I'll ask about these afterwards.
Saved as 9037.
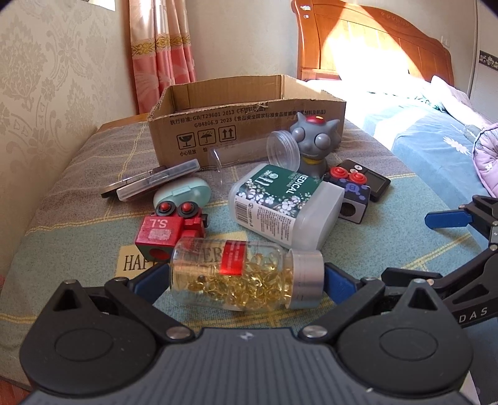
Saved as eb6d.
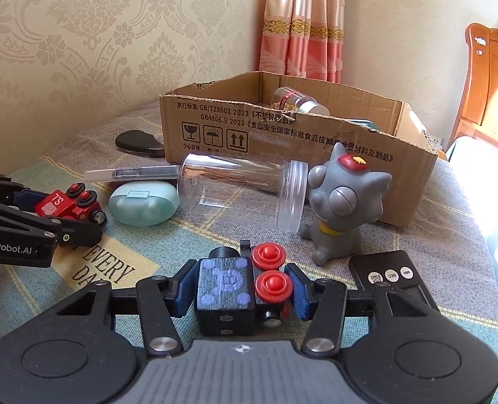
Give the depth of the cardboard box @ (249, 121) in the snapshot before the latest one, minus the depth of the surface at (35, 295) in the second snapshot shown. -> 13 centimetres
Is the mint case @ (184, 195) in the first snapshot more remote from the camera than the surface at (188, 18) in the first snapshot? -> No
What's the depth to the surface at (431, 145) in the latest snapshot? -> 18 centimetres
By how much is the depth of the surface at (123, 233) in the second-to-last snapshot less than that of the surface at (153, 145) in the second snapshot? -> 8 centimetres
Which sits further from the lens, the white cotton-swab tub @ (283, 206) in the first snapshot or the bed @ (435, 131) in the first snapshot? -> The bed
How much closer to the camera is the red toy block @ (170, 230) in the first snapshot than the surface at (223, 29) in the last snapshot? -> 45 centimetres
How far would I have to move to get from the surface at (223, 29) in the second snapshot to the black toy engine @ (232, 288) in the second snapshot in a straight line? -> 74 centimetres
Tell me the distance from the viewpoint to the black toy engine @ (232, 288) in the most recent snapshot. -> 11 centimetres
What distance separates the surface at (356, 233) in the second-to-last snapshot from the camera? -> 20 centimetres
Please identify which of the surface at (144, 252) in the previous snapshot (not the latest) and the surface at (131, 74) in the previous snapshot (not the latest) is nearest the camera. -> The surface at (144, 252) in the previous snapshot (not the latest)
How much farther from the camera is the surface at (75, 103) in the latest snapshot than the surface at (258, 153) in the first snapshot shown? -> 5 centimetres
